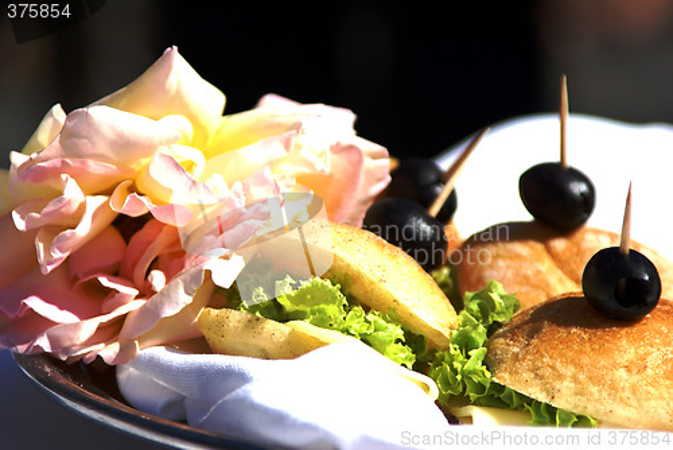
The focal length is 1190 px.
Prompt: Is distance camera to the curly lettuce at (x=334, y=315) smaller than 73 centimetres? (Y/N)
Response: Y.

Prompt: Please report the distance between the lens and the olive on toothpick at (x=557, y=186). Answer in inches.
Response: About 13.7 inches from the camera.

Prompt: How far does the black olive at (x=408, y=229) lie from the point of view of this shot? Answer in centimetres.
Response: 34.2 centimetres or so.

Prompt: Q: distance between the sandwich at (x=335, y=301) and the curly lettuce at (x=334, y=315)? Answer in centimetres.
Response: It's about 0.4 centimetres.

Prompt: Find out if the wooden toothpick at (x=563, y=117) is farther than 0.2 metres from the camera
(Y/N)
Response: Y.

